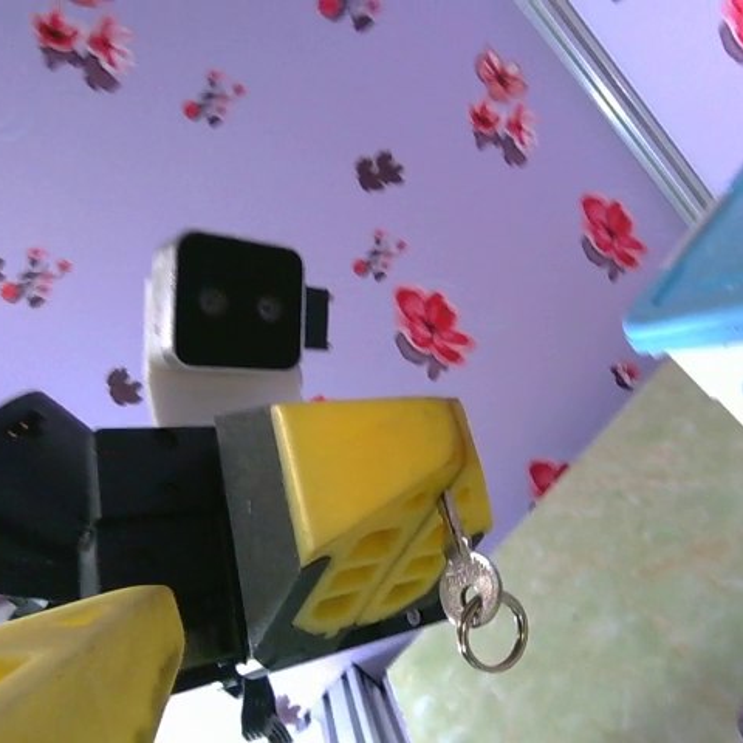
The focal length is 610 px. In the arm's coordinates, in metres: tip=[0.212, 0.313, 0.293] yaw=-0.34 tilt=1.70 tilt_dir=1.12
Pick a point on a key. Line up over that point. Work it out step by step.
Key: at (469, 585)
Going straight down, the gripper lands: below the image
Offset right in the image ≈ -0.006 m
Offset up in the image ≈ 0.023 m
Image right, in the arm's axes = (cos(yaw), sin(yaw)) = (cos(-0.34), sin(-0.34)) = (0.943, -0.333)
Image up, in the arm's axes = (-sin(yaw), cos(yaw)) = (0.333, 0.943)
Move = offset right × image right + offset up × image up = -0.006 × (0.943, -0.333) + 0.023 × (0.333, 0.943) = (0.002, 0.024) m
Target = tip + move = (0.212, 0.313) + (0.002, 0.024) = (0.214, 0.337) m
Distance to move = √(0.002² + 0.024²) = 0.024 m
Lined up before the move (within 0.02 m)? 0.024 ≥ 0.02, so no
